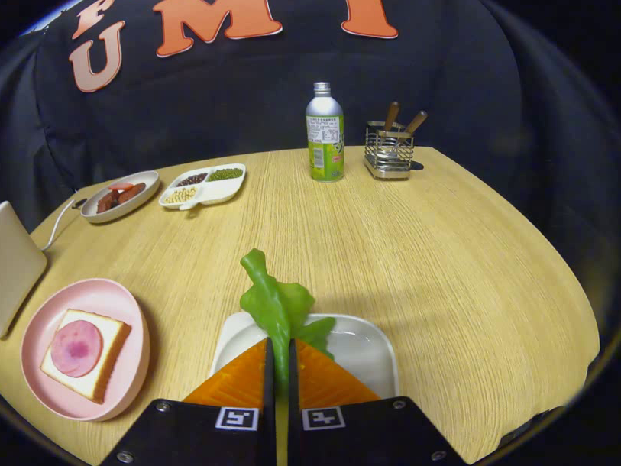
(1) How far away does the pink plate near <92, 296> sit from the point where this was shot?
a. 10.2 centimeters b. 5.1 centimeters c. 20.4 centimeters
Solution: c. 20.4 centimeters
(2) how far away is point <250, 79> from the camera in this shot
a. 53.5 centimeters b. 363.3 centimeters c. 101.3 centimeters d. 191.9 centimeters
Solution: a. 53.5 centimeters
(3) Work out how far the white tray near <367, 349> is from the pink plate near <92, 296>.
a. 15.3 centimeters b. 7.7 centimeters c. 30.4 centimeters
Solution: c. 30.4 centimeters
